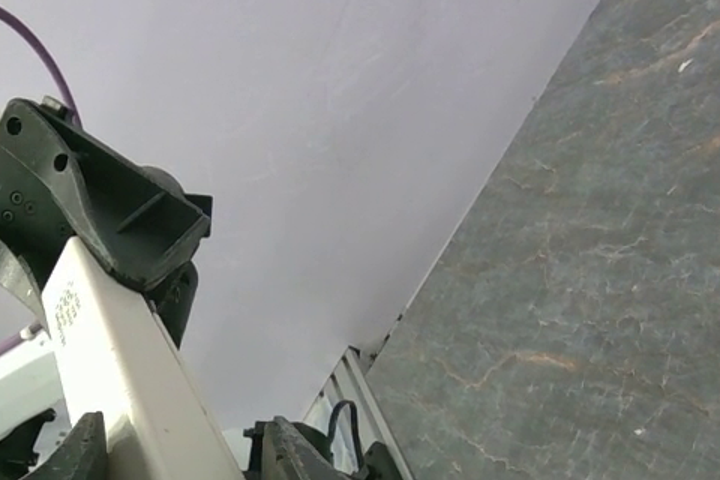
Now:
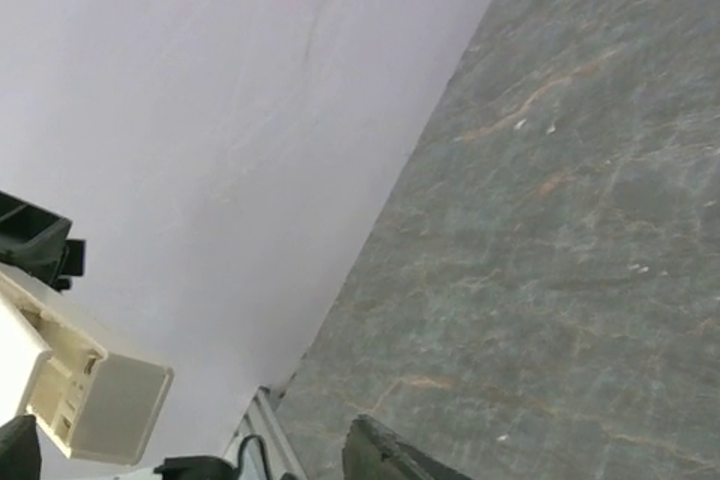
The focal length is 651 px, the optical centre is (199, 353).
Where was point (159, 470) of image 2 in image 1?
[249, 433]
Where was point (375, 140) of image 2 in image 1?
[495, 82]
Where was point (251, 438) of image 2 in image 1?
[343, 404]
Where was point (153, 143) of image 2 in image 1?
[250, 85]
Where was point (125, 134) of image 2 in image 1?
[220, 75]
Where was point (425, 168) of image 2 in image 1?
[555, 116]
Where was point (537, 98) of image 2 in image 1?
[711, 33]
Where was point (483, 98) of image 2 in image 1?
[636, 33]
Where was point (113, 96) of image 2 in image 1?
[209, 34]
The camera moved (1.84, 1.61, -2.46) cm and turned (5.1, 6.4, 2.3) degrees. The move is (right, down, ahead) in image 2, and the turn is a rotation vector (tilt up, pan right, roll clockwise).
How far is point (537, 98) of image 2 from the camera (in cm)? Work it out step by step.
Same point in image 1: (711, 33)
Lens distortion: small
With the camera's turn undone = (711, 33) rotated by (-5.1, -6.4, -2.3) degrees = (576, 106)
Shift in x = 576 - 537 = 39 px
Pixels from centre = 576 - 199 = 377 px
Depth = (focal length × move right - pixels from centre × move ahead) / shift = (651 × 1.84 - 377 × (-2.46)) / 39 = (1197.84 - (-927.42)) / 39 = 2125.26 / 39 = 54.5 cm
